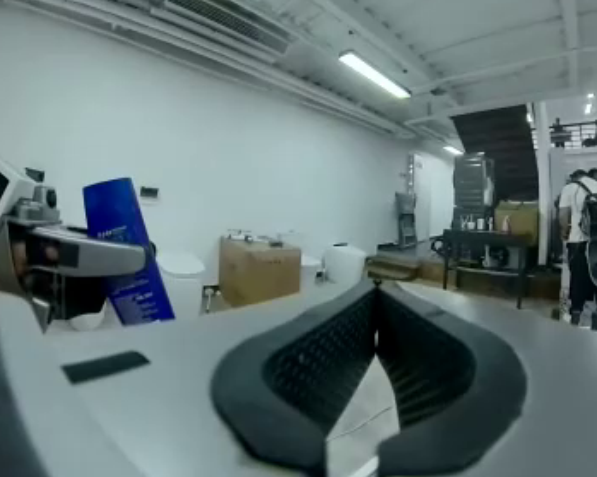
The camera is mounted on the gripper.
In camera coordinates, point x=472, y=26 has a depth of 4.7 feet.
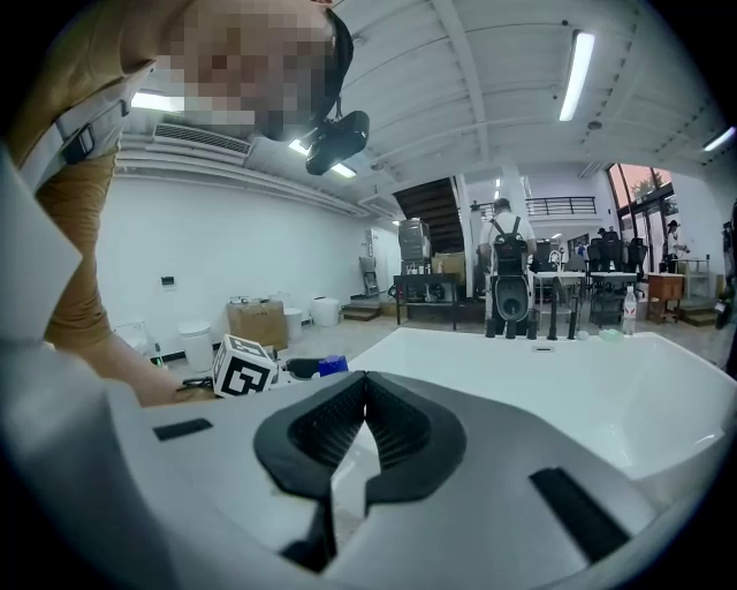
In camera coordinates, point x=253, y=175 has a depth of 6.7 feet.
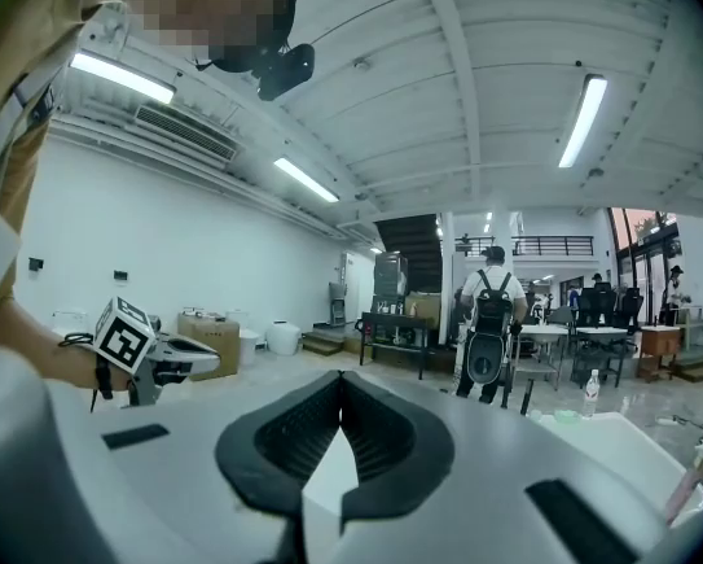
In camera coordinates, point x=205, y=126 has a depth of 5.0 feet.
